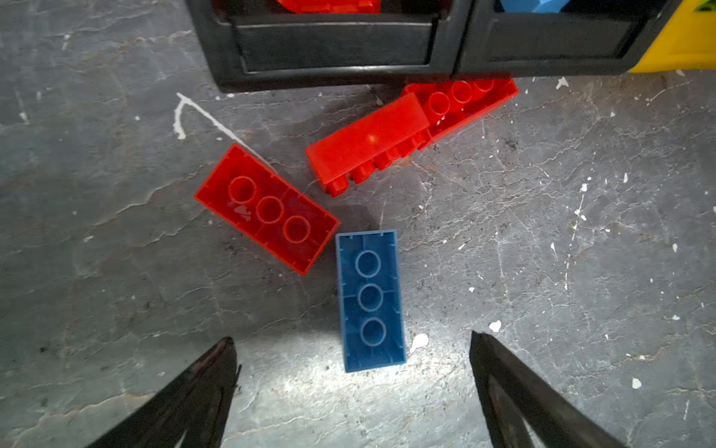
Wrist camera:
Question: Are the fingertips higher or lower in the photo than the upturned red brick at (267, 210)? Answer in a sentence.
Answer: The fingertips are lower in the photo.

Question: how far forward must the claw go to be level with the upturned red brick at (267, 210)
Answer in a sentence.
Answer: Moving straight along its axis, the tool tip reaches the level of the upturned red brick at (267, 210) after 54 millimeters.

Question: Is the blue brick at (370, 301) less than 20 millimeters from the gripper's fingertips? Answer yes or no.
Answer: No

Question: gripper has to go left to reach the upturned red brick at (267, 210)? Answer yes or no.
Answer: Yes

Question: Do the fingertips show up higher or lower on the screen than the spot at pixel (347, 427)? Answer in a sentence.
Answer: In the photo, the fingertips appear higher than the spot at pixel (347, 427).

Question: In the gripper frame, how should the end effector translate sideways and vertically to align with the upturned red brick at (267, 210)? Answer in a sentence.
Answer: The in-plane displacement from the gripper axis to the upturned red brick at (267, 210) amounts to 44 millimeters left and 32 millimeters up.

